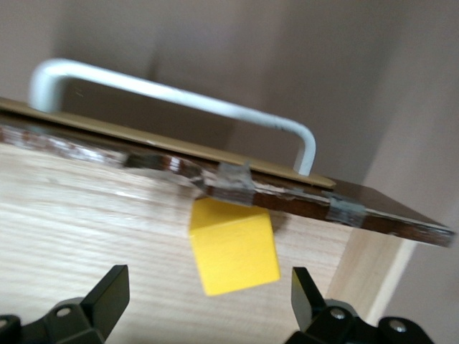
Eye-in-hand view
<question>What left/right and up/down correction puts the yellow block dead ahead of the jaws?</question>
<answer>right: 12 millimeters and up: 7 millimeters</answer>
<question>Would the gripper still be short of the yellow block after advancing 60 millimeters in the direction it points?</question>
<answer>no</answer>
